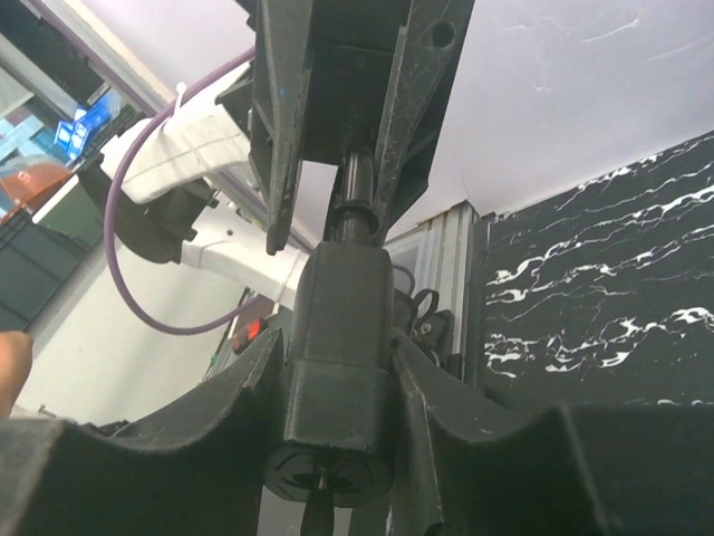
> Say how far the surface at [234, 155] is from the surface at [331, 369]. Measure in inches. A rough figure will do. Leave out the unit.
12
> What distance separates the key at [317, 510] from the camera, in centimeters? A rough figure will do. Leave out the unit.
10
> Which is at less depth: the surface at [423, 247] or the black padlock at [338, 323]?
black padlock at [338, 323]
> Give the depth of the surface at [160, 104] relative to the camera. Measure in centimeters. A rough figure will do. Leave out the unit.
72
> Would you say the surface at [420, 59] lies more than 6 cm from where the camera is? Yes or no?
Yes.
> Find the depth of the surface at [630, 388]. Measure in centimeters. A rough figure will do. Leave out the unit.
43
